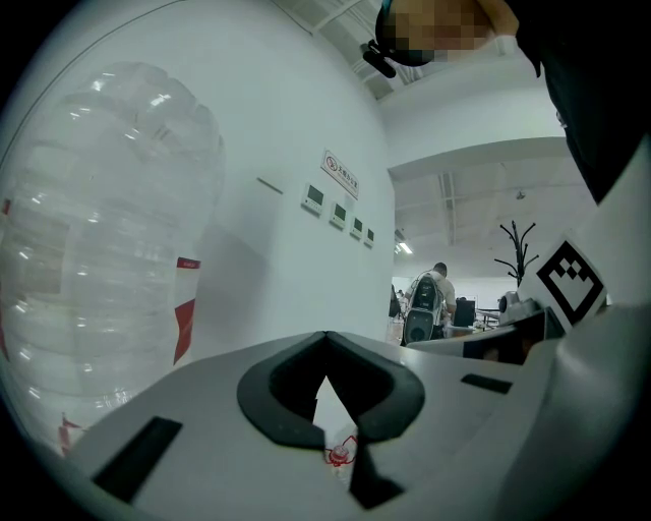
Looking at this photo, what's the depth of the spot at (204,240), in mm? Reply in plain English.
The image puts the spot at (204,240) at a depth of 274 millimetres.

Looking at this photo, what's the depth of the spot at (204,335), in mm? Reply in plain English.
The image puts the spot at (204,335) at a depth of 258 millimetres.

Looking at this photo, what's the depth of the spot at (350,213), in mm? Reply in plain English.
The image puts the spot at (350,213) at a depth of 659 millimetres.

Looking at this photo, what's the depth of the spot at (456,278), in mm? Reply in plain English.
The image puts the spot at (456,278) at a depth of 4194 millimetres.

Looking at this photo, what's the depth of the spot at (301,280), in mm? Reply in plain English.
The image puts the spot at (301,280) at a depth of 456 millimetres.

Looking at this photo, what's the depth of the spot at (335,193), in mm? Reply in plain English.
The image puts the spot at (335,193) at a depth of 590 millimetres.

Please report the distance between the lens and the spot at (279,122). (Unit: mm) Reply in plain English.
The distance from the camera to the spot at (279,122) is 400 millimetres.

